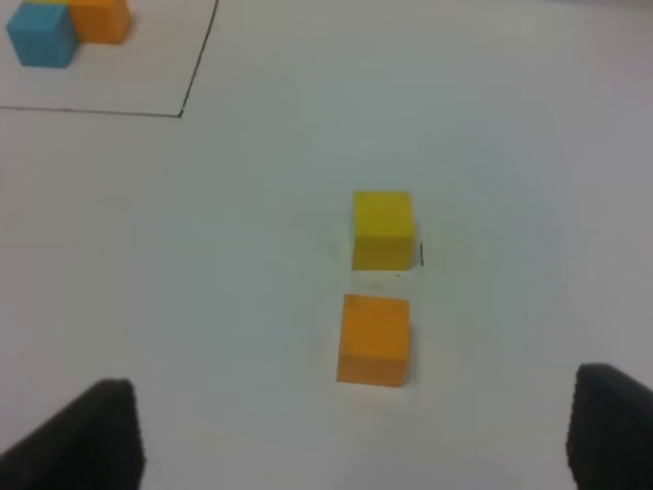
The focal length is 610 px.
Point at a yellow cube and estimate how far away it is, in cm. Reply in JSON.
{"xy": [383, 230], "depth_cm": 40.3}
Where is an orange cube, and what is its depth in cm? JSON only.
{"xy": [372, 340], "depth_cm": 35.5}
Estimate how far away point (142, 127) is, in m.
0.52
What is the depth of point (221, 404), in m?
0.36
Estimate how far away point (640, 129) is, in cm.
52.2
